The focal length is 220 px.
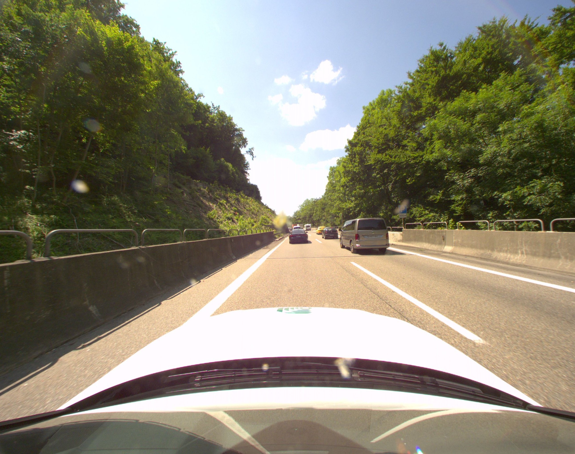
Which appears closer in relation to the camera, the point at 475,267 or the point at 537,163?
the point at 475,267

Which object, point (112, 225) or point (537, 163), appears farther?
point (112, 225)

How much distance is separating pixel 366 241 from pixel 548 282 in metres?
6.18

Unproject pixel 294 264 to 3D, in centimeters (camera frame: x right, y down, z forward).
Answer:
(13, 161, 913)

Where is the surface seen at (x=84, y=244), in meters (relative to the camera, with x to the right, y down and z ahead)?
(-14.01, 1.25, 14.53)

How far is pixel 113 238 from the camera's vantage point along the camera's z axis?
16.7 m

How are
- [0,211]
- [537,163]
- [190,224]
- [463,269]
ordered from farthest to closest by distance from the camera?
[190,224], [0,211], [537,163], [463,269]

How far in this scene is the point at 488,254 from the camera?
8667 millimetres

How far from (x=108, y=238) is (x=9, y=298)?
17.5 m

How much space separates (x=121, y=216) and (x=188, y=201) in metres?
13.5

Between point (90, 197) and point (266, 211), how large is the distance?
4777 centimetres

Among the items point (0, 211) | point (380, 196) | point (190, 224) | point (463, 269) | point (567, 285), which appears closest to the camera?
point (567, 285)

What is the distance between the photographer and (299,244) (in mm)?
20230

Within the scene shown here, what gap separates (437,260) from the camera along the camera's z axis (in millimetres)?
9011

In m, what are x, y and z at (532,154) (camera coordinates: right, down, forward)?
(13.05, -3.81, 11.63)

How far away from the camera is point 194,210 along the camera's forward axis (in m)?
31.5

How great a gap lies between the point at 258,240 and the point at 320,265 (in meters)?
11.0

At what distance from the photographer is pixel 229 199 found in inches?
1918

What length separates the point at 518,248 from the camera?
7.59m

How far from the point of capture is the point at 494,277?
19.7 feet

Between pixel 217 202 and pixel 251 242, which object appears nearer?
pixel 251 242

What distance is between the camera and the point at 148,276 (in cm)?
491

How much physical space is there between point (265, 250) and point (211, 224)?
1386 centimetres
